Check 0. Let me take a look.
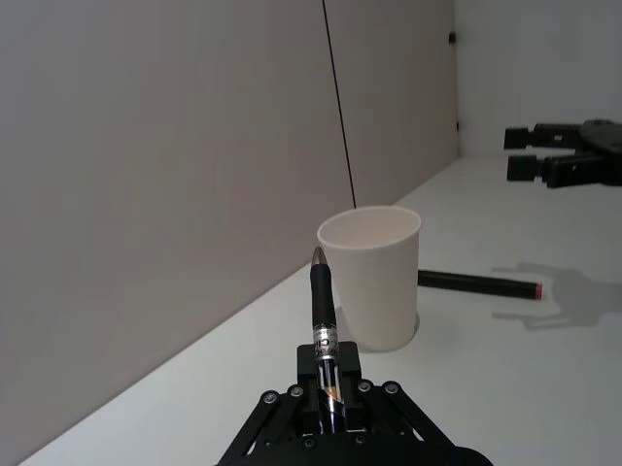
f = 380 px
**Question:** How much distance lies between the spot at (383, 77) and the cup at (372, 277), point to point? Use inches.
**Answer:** roughly 16.5in

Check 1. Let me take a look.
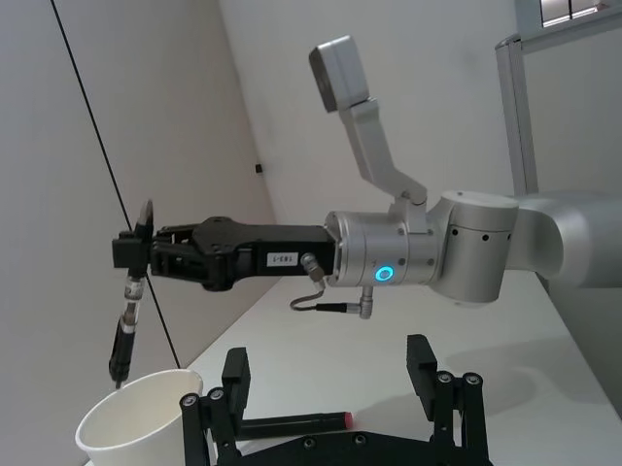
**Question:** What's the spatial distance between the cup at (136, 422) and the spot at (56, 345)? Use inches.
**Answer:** roughly 6.1in

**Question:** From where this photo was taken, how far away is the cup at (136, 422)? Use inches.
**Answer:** roughly 12.0in

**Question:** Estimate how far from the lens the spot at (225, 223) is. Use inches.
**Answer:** roughly 11.2in

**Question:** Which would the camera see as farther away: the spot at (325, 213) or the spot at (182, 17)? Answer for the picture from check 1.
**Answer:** the spot at (325, 213)

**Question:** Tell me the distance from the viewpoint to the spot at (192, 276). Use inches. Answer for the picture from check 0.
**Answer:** roughly 15.6in

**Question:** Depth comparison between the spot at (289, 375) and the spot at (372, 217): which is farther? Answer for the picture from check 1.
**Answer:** the spot at (289, 375)

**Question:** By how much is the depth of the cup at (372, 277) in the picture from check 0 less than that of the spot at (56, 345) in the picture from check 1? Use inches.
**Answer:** 3.8in

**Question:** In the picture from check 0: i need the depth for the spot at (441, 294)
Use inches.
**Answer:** roughly 16.0in

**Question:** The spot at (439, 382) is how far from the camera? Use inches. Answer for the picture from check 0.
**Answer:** roughly 11.8in

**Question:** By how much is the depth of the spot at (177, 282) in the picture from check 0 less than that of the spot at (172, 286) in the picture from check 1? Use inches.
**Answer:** 7.0in

